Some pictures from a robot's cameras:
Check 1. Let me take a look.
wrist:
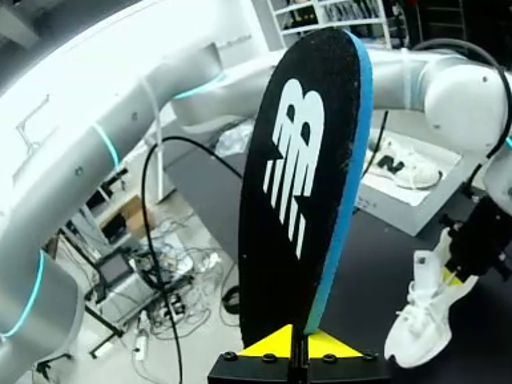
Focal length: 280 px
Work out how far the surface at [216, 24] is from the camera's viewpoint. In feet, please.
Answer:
14.0 feet
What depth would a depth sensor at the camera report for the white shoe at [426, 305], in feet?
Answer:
1.2 feet
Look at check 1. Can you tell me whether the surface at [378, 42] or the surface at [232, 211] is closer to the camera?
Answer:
the surface at [232, 211]
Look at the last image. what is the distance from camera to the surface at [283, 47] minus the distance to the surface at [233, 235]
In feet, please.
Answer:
13.2 feet
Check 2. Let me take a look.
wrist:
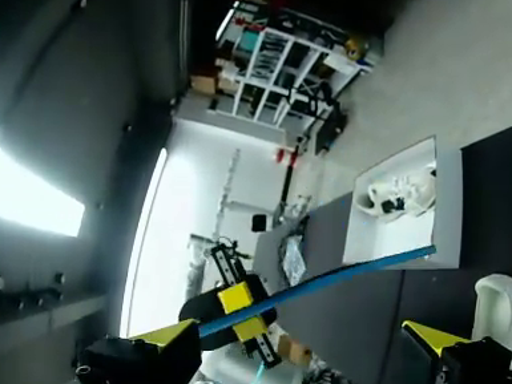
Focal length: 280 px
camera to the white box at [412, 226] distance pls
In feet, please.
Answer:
2.2 feet
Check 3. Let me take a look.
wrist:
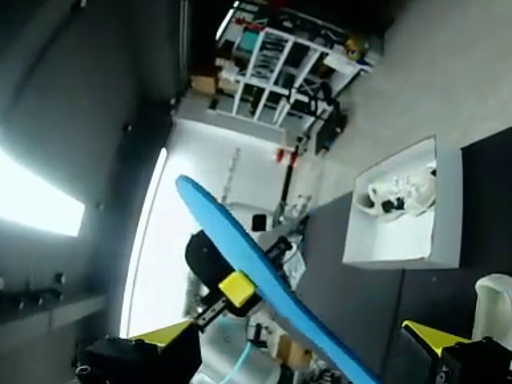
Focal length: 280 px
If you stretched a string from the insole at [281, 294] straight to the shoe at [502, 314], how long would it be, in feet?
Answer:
1.3 feet
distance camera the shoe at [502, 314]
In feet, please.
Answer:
0.9 feet
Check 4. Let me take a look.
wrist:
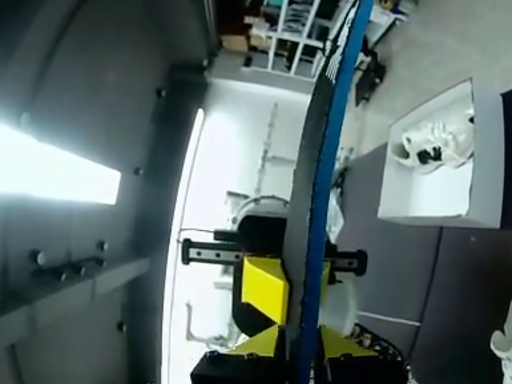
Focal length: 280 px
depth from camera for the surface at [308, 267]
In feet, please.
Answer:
0.3 feet
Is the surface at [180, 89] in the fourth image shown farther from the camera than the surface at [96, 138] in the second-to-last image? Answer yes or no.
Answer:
yes
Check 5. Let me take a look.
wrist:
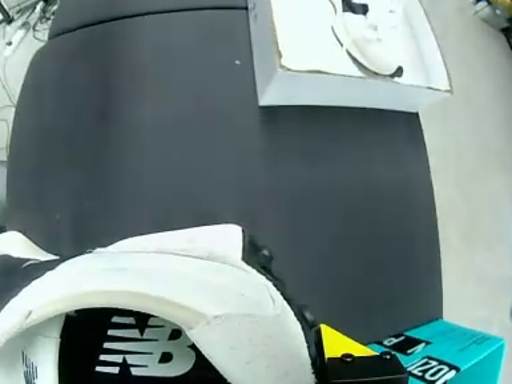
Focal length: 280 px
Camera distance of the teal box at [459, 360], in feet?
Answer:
0.8 feet
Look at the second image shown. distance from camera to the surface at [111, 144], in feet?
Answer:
14.2 feet
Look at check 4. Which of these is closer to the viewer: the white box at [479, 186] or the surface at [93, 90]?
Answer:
the white box at [479, 186]
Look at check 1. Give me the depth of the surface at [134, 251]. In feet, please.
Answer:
7.4 feet
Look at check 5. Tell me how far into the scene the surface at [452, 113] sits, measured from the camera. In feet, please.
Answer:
4.8 feet
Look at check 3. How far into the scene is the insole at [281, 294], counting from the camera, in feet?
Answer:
0.6 feet
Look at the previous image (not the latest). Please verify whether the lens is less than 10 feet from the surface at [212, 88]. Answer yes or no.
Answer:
no
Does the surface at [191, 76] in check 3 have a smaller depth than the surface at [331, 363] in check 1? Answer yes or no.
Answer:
no
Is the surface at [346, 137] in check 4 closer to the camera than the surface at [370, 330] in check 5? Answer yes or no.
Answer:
no
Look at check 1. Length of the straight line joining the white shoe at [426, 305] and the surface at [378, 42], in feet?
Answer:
12.8 feet
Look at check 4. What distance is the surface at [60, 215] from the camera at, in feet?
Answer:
9.0 feet
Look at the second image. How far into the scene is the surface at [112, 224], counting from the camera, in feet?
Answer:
15.0 feet
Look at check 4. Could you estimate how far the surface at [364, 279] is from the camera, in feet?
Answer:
3.1 feet
